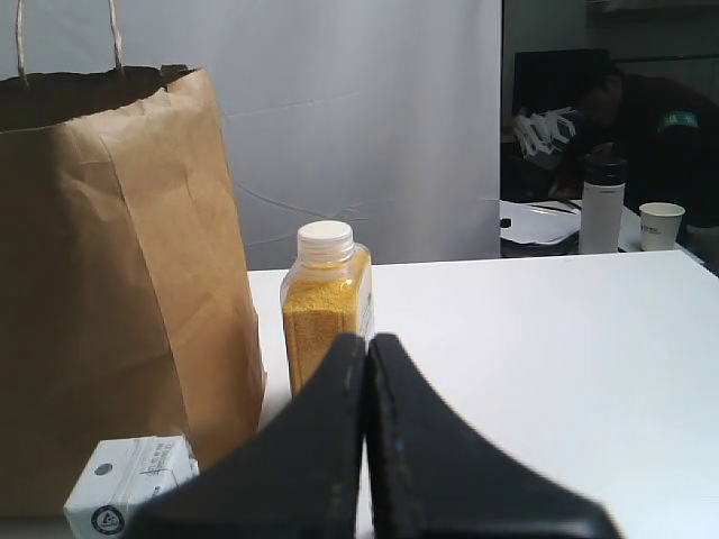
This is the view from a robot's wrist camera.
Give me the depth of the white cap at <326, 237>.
Approximately 38.1 cm.
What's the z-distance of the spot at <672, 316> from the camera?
Approximately 55.9 cm.
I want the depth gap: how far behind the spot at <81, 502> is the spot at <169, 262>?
Approximately 5.9 cm.
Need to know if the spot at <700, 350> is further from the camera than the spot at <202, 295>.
Yes.
